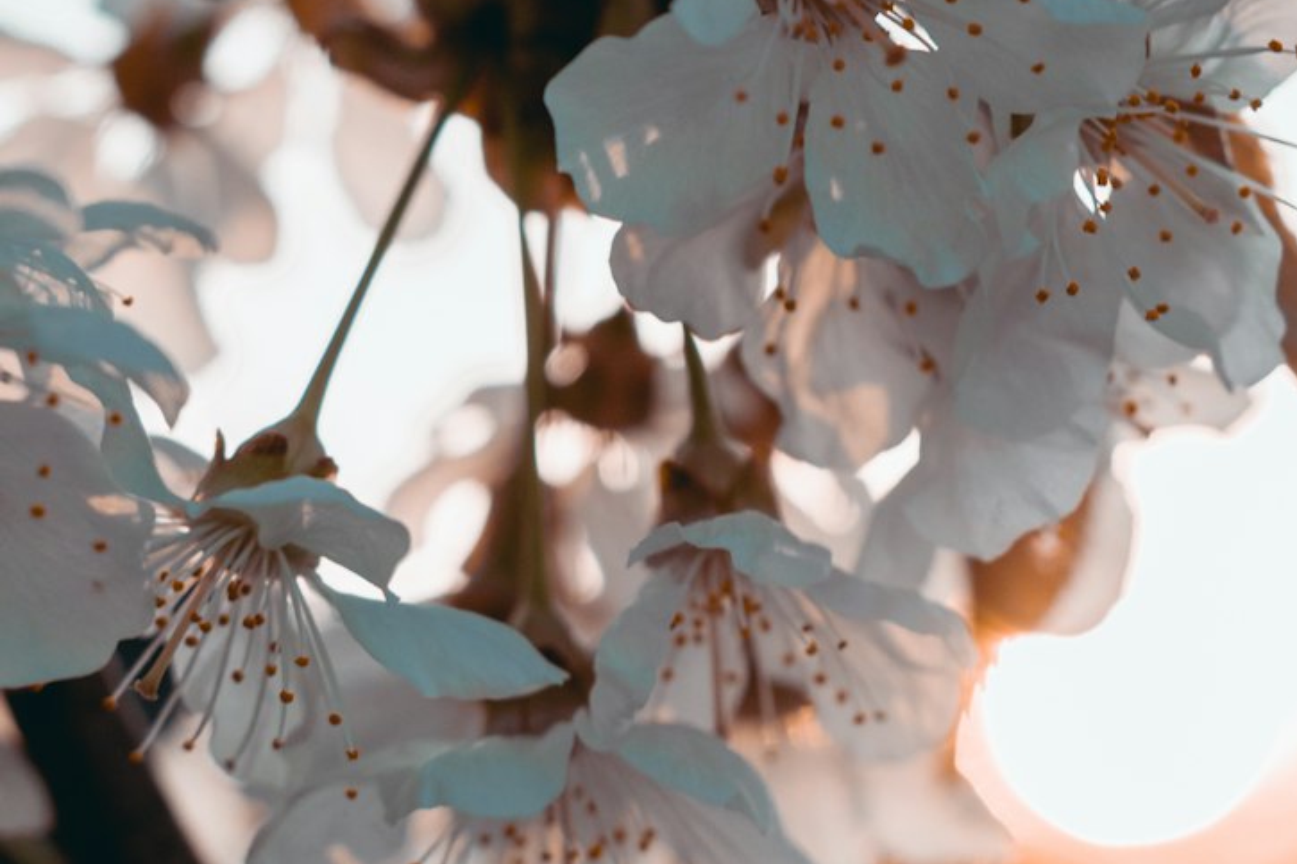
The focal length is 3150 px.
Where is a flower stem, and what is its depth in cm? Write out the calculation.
Location: (532, 424)
Edge pixels: (521, 210), (537, 612)
Apparent size = √((537 - 521)² + (612 - 210)²) = 402 px
Actual size ≈ 2.4 cm
Depth = focal length × actual size / apparent size = 3150 × 2.4 / 402 = 18.8 cm
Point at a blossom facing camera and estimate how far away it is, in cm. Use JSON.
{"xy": [848, 29], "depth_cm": 17.3}
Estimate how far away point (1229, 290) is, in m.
0.175
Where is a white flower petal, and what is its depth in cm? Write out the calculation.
Location: (675, 124)
Edge pixels: (559, 145), (795, 99)
Apparent size = √((795 - 559)² + (145 - 99)²) = 240 px
Actual size ≈ 1.3 cm
Depth = focal length × actual size / apparent size = 3150 × 1.3 / 240 = 17.1 cm
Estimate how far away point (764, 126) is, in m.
0.169
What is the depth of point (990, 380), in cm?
16.7
